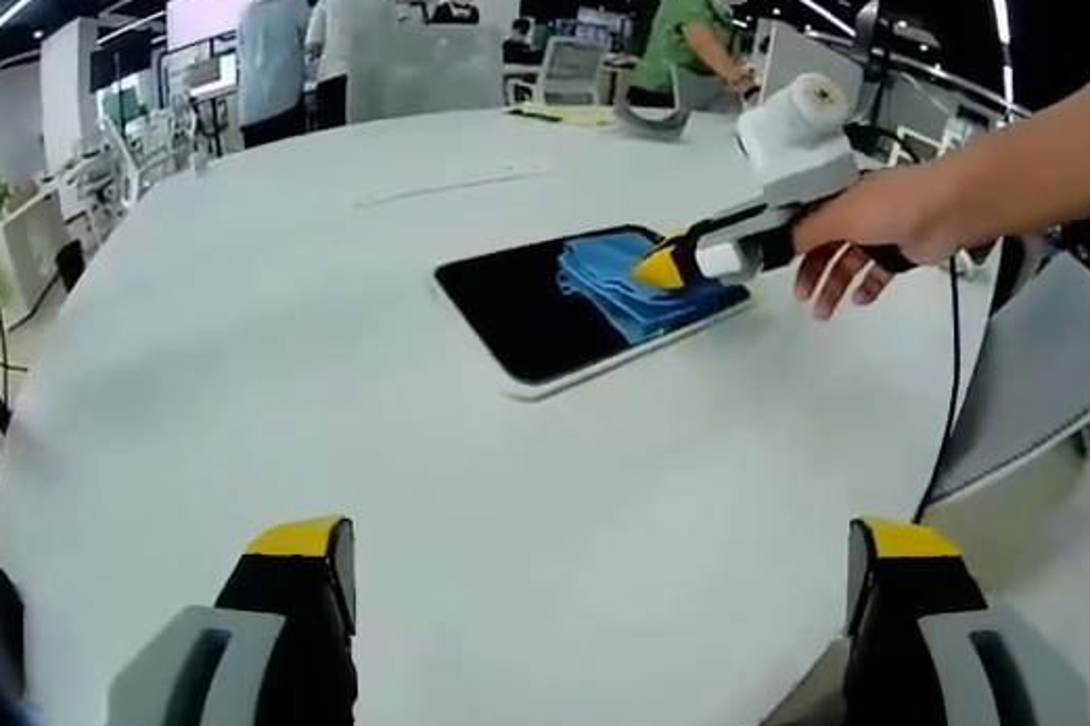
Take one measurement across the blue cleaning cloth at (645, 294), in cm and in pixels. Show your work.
Actual size ≈ 12.1 cm
Edge pixels: (566, 245), (690, 323)
Size in pixels = √((690 − 566)² + (323 − 245)²) = 146 px
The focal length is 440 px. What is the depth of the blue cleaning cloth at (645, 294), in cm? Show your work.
Distance = focal length × actual size ÷ size in pixels = 440 × 12.1 ÷ 146 = 36.5 cm
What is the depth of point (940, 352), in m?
0.346
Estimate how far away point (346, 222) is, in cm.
43.8
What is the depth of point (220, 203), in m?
0.490
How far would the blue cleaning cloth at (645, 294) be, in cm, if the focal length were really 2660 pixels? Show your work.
Distance = focal length × actual size ÷ size in pixels = 2660 × 12.1 ÷ 146 = 220.5 cm
